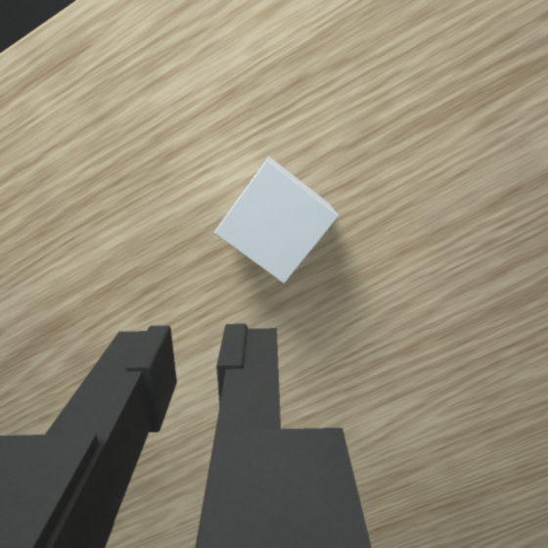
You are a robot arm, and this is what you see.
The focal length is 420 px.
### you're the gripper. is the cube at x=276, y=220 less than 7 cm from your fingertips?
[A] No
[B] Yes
[A] No

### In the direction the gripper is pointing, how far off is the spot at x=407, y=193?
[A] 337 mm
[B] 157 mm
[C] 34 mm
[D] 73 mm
[B] 157 mm

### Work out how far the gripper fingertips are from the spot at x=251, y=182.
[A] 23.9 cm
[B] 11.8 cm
[B] 11.8 cm

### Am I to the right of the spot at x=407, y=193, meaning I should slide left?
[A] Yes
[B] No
[B] No

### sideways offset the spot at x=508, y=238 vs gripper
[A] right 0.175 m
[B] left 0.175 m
[A] right 0.175 m

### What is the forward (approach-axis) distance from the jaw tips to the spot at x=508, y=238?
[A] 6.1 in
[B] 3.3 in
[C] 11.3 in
[A] 6.1 in

